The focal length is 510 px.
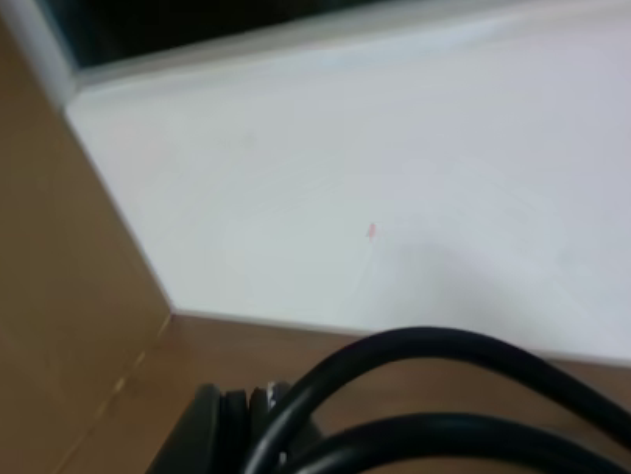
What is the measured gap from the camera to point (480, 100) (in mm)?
429

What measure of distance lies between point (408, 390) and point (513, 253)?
0.196 meters

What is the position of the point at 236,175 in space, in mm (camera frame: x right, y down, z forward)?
(-91, -69, 563)

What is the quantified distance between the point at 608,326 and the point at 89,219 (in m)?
0.595

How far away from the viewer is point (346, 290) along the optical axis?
2.030 ft

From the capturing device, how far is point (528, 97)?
0.416 metres

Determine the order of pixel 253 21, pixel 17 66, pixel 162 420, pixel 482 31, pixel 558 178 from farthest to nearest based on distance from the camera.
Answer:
pixel 162 420 > pixel 17 66 > pixel 253 21 > pixel 558 178 > pixel 482 31

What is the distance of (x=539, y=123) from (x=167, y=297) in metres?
0.556

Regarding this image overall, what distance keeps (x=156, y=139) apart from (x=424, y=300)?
356mm

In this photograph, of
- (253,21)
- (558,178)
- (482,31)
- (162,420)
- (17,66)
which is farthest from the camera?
(162,420)

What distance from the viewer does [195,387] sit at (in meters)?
0.661

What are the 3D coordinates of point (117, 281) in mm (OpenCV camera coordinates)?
(-275, 62, 675)

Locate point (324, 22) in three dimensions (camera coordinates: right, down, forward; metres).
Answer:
(0.007, -0.198, 0.471)

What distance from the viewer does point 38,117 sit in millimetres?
555

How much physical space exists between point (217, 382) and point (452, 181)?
0.395 m

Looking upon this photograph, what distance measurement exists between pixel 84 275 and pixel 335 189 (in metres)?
0.346

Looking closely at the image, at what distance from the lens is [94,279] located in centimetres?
63.7

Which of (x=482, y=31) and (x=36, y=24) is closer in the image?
(x=482, y=31)

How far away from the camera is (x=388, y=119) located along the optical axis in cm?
46.3

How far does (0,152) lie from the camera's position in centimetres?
51.3

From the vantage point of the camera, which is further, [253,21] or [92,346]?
[92,346]

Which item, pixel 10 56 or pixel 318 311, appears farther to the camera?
pixel 318 311

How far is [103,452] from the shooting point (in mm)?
605
